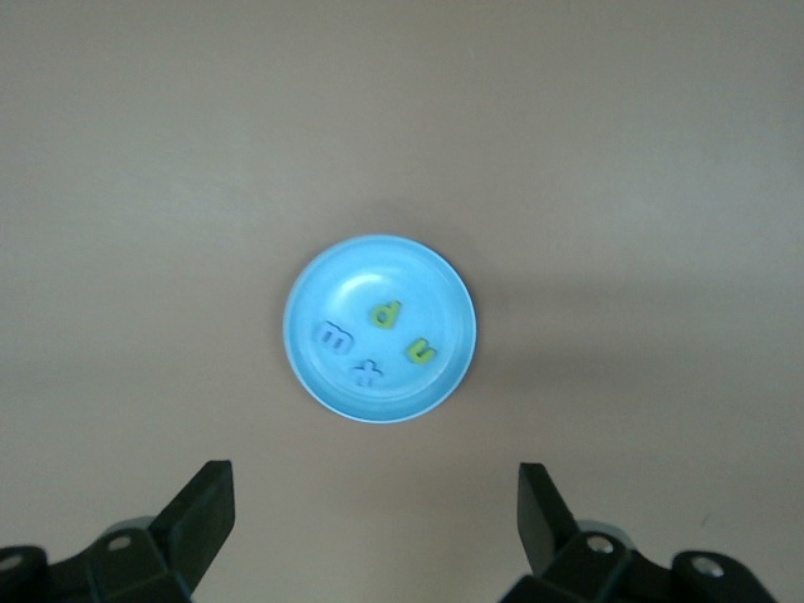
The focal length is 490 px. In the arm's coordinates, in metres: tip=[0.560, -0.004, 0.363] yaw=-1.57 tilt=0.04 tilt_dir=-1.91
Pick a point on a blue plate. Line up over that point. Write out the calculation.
Blue plate: pixel (381, 325)
Going straight down, the gripper lands at: (384, 330)
Error right in the picture ≈ -0.003 m
Error up in the picture ≈ 0.005 m
Picture right, in the arm's axes = (cos(yaw), sin(yaw)) = (cos(-1.57), sin(-1.57)) = (0.001, -1.000)
Picture up, in the arm's axes = (-sin(yaw), cos(yaw)) = (1.000, 0.001)
Move = error right × picture right + error up × picture up = -0.003 × (0.001, -1.000) + 0.005 × (1.000, 0.001) = (0.005, 0.003) m
Target = tip + move = (0.560, -0.004) + (0.005, 0.003) = (0.565, -0.001) m
Length of the move = √(0.005² + 0.003²) = 0.006 m
Lined up before the move (within 0.02 m)? 0.006 < 0.02, so yes
